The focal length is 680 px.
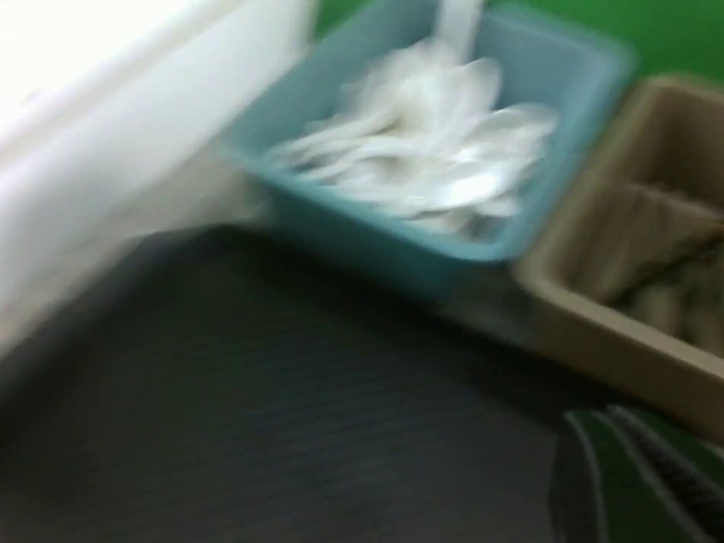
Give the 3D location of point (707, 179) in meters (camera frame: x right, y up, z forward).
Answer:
(0.295, 0.079, 0.592)

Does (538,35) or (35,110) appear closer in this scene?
(35,110)

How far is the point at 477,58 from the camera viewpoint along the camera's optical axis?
25.51 inches

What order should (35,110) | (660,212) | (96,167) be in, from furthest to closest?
(660,212), (96,167), (35,110)

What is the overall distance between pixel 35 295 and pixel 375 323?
0.808 ft

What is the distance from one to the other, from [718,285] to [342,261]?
0.982 ft

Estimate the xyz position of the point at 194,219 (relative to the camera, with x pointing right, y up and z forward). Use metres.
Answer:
(-0.136, 0.042, 0.554)

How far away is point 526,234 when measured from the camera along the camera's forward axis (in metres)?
0.46

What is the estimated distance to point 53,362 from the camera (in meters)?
0.43

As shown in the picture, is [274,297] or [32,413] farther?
[274,297]

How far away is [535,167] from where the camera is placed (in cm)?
56.9

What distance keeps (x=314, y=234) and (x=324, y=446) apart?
0.16m

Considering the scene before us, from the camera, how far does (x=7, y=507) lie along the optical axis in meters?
0.38

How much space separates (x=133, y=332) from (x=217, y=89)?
22.4cm

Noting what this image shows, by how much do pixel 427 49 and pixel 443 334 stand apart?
0.975 feet

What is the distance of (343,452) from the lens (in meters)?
0.42

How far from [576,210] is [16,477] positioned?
0.40 metres

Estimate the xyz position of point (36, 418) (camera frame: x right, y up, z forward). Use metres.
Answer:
(-0.201, -0.091, 0.421)

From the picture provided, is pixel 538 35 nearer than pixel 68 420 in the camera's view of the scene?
No

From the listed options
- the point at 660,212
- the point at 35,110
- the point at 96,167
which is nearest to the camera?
the point at 35,110

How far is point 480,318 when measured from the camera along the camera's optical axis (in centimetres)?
50.9

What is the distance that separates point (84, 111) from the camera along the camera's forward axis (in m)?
0.44

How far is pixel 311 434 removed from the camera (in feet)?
1.41
